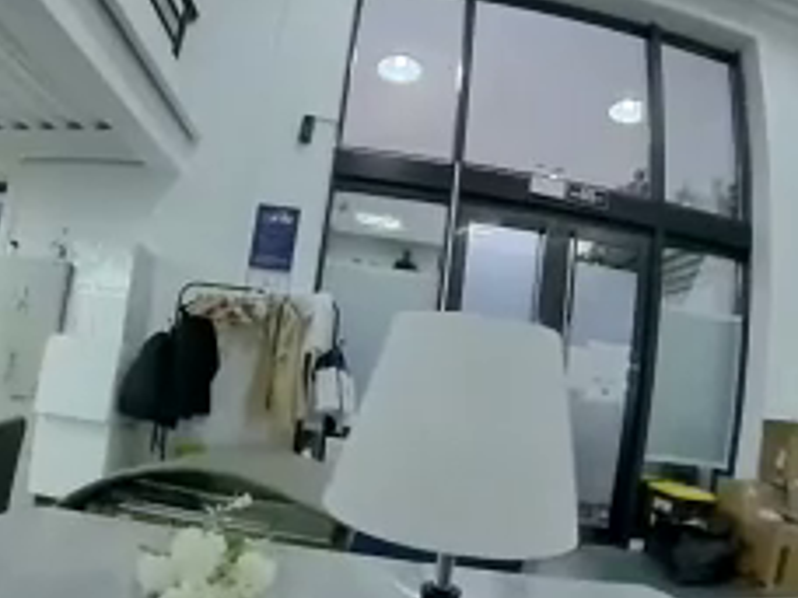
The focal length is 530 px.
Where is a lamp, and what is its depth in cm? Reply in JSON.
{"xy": [456, 456], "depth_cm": 37.8}
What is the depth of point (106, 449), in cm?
300.4
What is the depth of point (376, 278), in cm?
377.4
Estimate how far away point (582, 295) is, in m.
3.810
